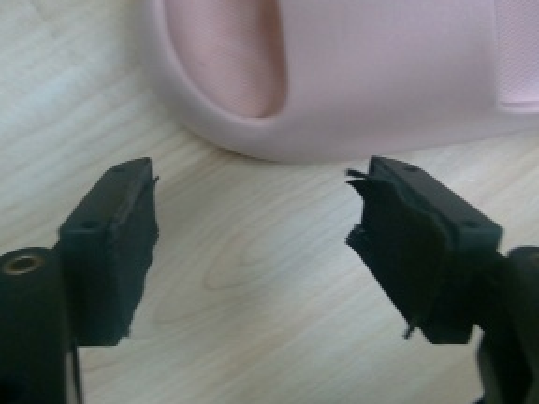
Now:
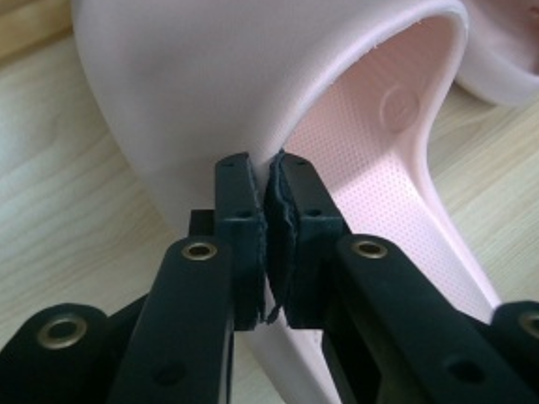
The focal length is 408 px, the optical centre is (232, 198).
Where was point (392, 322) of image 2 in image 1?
on the gripper
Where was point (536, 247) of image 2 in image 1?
out of view
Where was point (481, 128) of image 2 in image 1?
out of view
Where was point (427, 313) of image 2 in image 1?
on the gripper
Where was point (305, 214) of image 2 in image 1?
on the gripper
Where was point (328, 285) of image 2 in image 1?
on the gripper
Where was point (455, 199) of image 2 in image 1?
out of view
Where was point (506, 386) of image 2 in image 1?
on the gripper
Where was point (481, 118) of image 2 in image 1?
out of view
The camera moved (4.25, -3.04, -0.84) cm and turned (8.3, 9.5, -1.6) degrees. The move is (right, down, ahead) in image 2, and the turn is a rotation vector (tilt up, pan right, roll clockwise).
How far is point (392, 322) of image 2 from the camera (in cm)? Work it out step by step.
Same point in image 1: it moves with the camera, so can't triangulate
Depth by eye ≈ 5.9 cm
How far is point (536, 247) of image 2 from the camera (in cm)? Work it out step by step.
Same point in image 1: out of view, so can't triangulate
Depth by eye ≈ 27.3 cm
